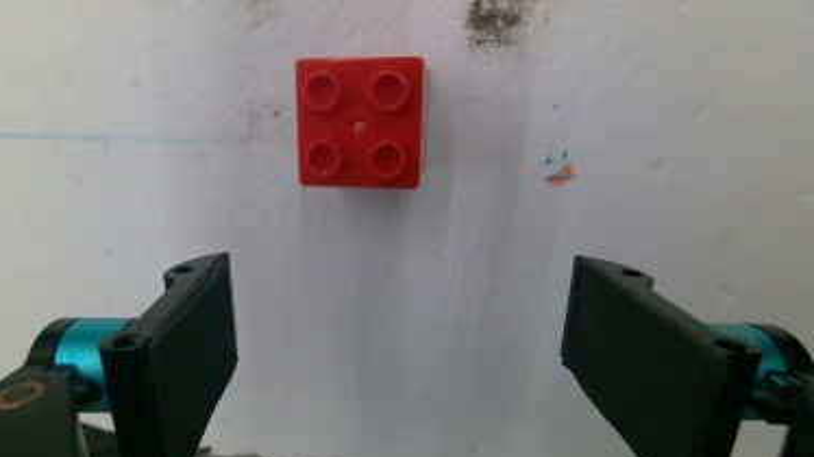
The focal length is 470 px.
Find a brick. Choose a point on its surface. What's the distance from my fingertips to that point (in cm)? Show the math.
Where the fingertips would meet: pixel (395, 288), depth: about 11.2 cm
Brick: pixel (364, 122), depth: about 11.8 cm
Forward = object depth - fingertip depth = 11.8 - 11.2 = 0.6 cm
Right of the fingertips: about -0.7 cm
Down from the fingertips: about -4.1 cm
Distance = sqrt(forward^2 + right^2 + down^2) = sqrt(0.6^2 + (-0.7)^2 + (-4.1)^2) = 4.2 cm
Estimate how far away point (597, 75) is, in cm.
14.0
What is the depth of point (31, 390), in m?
0.063
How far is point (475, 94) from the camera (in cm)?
14.9
